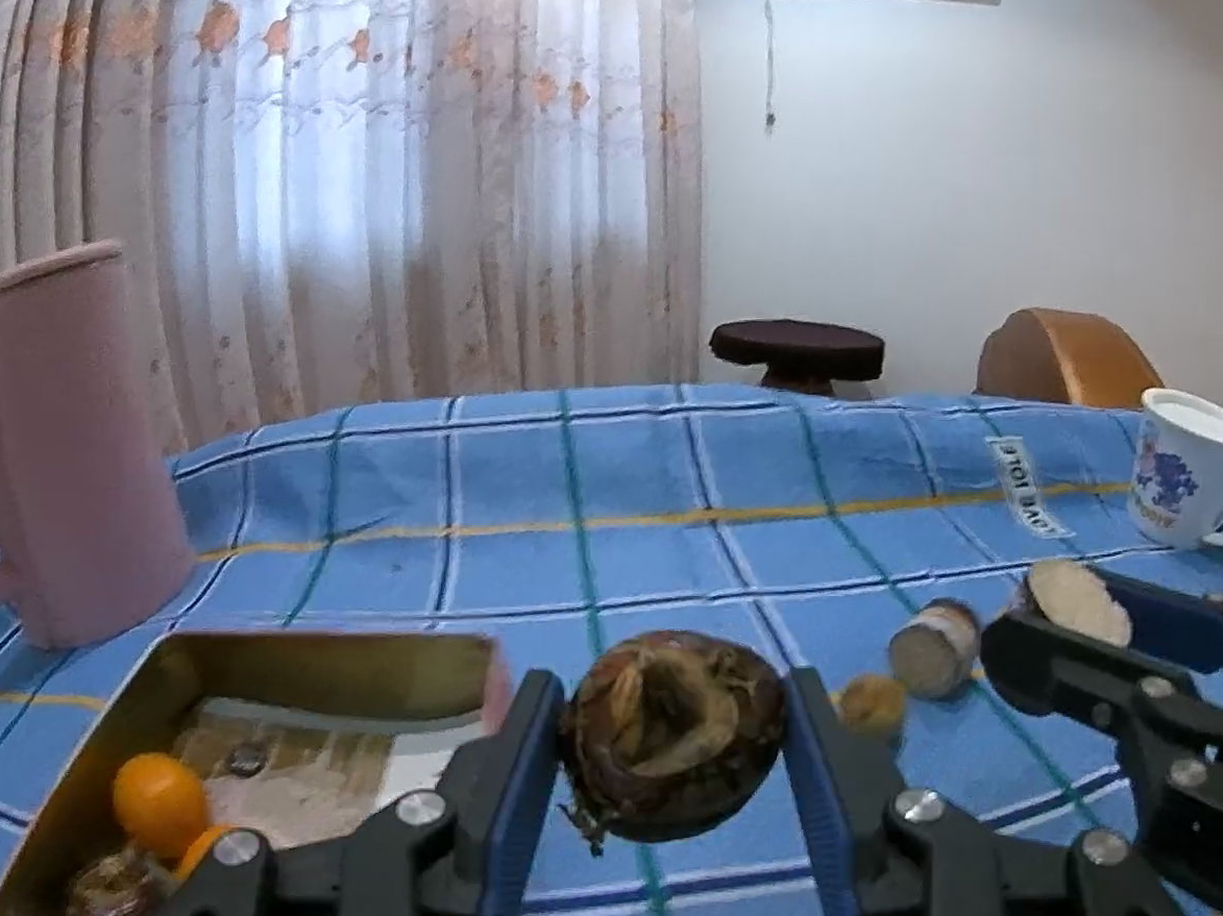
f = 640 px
Operator: For my lab report, what is the width of the dark mangosteen, in cm? Round it. Reply in plain English.
Robot: The dark mangosteen: about 4 centimeters.
Operator: How far apart, point to point, are the tin box @ (167, 677) and the dark mangosteen @ (673, 734), in cm? Round it. Reply in plain English.
Robot: Best guess: 22 centimeters.
Operator: Which has the larger depth value, the dark mangosteen or the tin box? Reply in plain English.
Robot: Looks like the tin box.
